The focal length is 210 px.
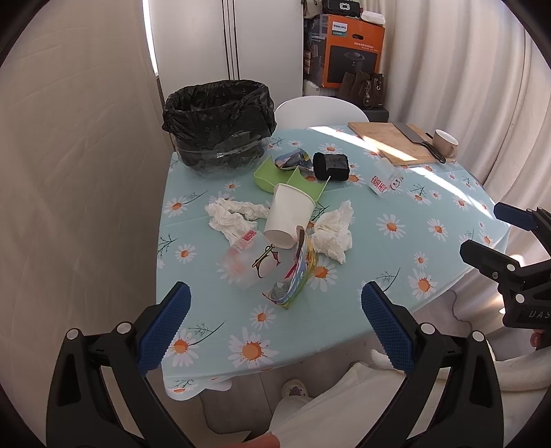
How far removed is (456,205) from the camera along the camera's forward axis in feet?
1.372

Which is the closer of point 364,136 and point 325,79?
point 364,136

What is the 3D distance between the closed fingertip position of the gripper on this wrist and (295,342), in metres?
0.182

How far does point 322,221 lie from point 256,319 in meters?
0.187

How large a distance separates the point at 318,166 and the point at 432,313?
111.2cm

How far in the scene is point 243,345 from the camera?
25.4 centimetres

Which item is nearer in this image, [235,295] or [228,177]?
[235,295]

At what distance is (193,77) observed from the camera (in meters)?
1.080

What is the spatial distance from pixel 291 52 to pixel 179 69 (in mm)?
760

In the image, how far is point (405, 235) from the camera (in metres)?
0.365

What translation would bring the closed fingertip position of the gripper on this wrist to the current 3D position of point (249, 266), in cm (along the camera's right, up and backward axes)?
(-3.3, -2.1, -14.3)

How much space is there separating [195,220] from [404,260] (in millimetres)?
405

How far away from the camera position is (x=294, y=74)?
1.241 metres

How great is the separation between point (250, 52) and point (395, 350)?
1545mm

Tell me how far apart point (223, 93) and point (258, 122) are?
224mm

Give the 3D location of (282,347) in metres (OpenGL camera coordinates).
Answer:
(0.010, -0.167, -0.253)

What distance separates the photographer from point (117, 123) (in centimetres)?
53.2

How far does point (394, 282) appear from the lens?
30.5 cm

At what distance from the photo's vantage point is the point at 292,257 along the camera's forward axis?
0.345 meters

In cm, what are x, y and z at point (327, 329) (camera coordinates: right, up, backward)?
(7.4, -14.9, -26.6)

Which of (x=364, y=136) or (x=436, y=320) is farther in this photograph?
(x=436, y=320)

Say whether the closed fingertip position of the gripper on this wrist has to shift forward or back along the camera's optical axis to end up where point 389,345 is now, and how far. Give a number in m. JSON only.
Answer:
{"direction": "back", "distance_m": 0.059}

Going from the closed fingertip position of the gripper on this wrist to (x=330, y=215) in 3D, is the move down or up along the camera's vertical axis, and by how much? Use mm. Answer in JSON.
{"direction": "up", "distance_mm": 48}

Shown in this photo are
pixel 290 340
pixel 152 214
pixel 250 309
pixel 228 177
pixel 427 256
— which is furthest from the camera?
pixel 152 214

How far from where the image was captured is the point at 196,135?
36.1 cm

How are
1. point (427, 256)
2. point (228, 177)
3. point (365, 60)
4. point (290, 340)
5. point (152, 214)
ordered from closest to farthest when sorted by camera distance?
point (290, 340), point (427, 256), point (228, 177), point (152, 214), point (365, 60)

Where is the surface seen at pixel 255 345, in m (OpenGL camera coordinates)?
(-0.027, -0.166, -0.255)
